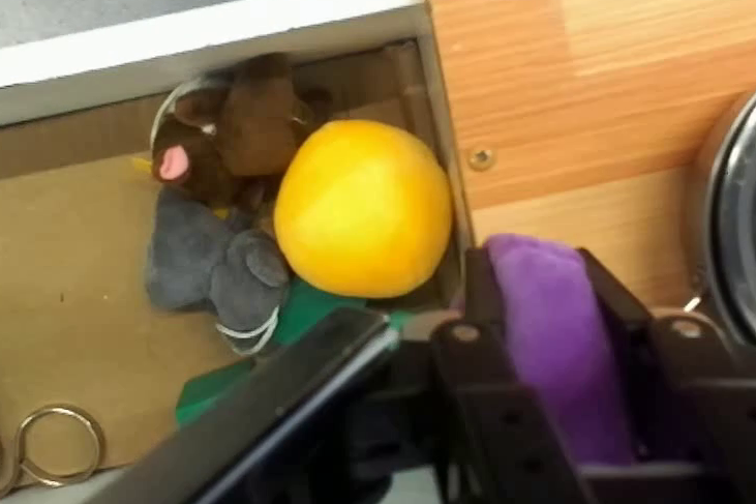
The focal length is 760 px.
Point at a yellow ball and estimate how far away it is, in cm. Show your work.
Location: (362, 212)
Endpoints: (281, 185), (449, 235)
Size in the image = sqrt((449 - 281)^2 + (235 - 185)^2) = 175 px
Real size: about 6.0 cm
Depth = focal length * real size / size in the image = 760 * 6.0 / 175 = 26.1 cm
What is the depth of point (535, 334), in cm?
13.9
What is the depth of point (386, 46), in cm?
29.1
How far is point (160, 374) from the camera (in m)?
0.319
